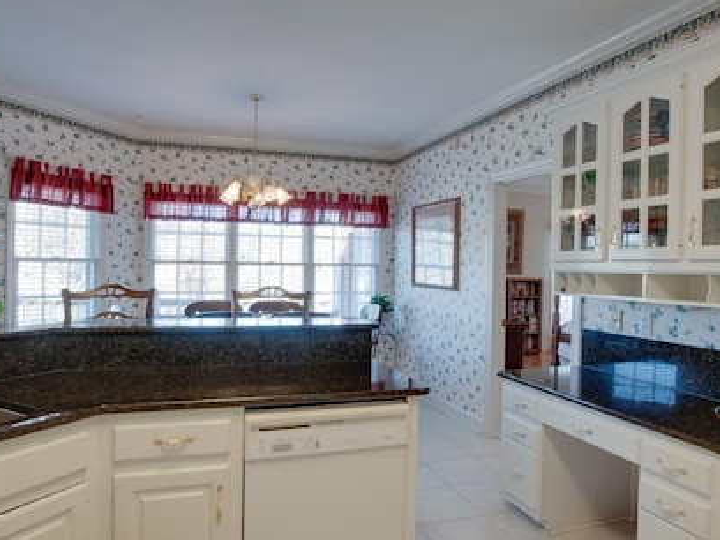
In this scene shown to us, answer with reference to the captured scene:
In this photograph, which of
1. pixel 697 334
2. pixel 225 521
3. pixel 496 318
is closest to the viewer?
pixel 225 521

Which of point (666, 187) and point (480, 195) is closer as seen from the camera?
point (666, 187)

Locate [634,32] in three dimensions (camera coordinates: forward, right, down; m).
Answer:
(2.84, 1.46, -1.26)

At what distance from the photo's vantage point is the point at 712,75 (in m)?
2.16

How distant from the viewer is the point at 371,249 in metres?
5.96

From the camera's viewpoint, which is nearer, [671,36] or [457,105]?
[671,36]

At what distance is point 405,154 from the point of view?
18.8 feet

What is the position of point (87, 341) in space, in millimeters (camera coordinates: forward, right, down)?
(2197, -1170, 307)

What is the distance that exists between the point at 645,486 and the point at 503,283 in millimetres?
2225

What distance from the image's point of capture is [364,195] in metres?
5.81

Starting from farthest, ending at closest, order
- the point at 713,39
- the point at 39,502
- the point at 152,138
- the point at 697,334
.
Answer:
the point at 152,138
the point at 697,334
the point at 713,39
the point at 39,502

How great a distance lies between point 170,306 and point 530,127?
3706 millimetres

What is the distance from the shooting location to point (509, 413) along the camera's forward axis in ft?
9.44

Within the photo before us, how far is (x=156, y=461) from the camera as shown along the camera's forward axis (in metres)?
1.74

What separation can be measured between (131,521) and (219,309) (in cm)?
252

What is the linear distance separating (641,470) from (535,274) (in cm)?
609

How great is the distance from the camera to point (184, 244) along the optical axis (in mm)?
5283

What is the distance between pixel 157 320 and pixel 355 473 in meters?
1.29

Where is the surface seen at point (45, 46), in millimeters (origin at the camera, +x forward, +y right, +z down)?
(3153, -1938, -1371)

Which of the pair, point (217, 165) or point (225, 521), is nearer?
point (225, 521)

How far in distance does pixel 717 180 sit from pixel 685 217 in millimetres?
182

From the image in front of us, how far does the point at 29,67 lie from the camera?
3512mm

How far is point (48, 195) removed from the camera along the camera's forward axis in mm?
4149
